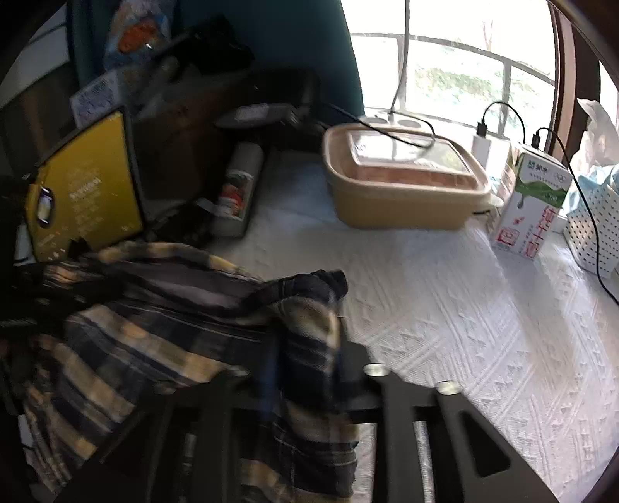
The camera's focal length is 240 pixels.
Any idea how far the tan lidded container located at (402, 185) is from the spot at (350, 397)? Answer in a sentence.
My estimate is 6 inches.
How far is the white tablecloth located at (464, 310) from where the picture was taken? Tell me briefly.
6 inches.
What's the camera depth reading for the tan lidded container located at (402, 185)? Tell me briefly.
About 6 inches.
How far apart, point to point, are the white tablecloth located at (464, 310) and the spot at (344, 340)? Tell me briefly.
roughly 4 inches
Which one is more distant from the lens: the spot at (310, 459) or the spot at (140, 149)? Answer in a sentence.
The spot at (140, 149) is deeper.
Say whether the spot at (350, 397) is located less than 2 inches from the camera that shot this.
No
